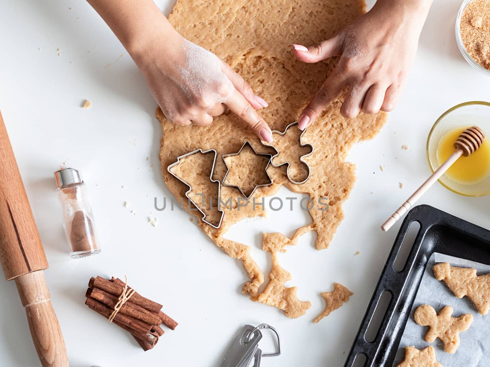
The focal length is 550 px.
depth of the wooden honey dipper Answer: 58.8 cm
Is it more than 33 cm from the camera to the glass spice shaker? Answer: yes
What's the depth to the bundle of cinnamon sticks? Answer: 58.7 cm
Please compute the straight-line distance between the spot at [57, 194] and the wooden honey dipper @ [460, 149]. Answer: 43.9 cm
